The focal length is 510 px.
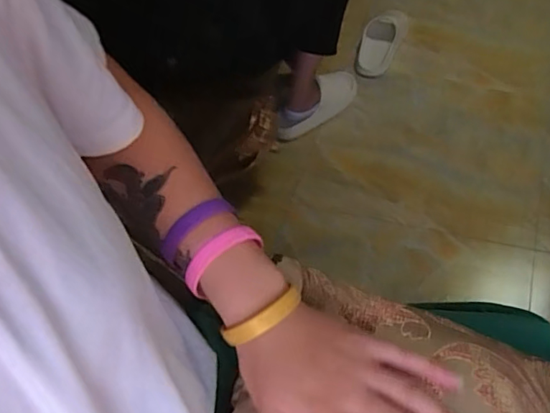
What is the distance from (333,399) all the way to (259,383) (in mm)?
50

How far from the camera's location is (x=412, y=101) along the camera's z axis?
1.478 metres

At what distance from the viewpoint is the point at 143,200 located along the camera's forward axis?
0.370 m

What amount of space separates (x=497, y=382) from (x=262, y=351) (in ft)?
0.539

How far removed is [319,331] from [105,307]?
150 mm

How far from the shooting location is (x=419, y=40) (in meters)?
1.570

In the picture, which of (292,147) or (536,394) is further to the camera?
(292,147)

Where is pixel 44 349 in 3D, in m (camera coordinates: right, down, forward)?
(-0.086, 0.054, 0.203)

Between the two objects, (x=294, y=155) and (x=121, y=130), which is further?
(x=294, y=155)

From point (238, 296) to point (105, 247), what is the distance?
122 mm

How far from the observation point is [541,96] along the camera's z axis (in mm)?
1370

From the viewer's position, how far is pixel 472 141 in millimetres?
1327

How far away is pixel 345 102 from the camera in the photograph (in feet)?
4.602

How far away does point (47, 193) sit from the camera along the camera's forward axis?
22.0 centimetres

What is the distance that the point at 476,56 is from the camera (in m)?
1.516

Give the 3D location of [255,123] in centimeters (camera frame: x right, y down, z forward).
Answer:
(-3.6, -17.7, 114.1)

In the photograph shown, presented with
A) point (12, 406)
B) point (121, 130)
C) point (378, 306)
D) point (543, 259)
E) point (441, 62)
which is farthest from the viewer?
point (441, 62)

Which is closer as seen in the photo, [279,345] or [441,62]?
[279,345]

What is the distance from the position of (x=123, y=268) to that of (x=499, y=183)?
1173 mm

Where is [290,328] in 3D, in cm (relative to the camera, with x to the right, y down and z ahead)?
(1.1, 8.0, 33.4)

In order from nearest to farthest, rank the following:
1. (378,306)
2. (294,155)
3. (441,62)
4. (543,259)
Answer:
(378,306)
(543,259)
(294,155)
(441,62)

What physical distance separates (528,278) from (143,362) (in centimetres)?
102.5

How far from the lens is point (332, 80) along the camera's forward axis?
4.614 feet
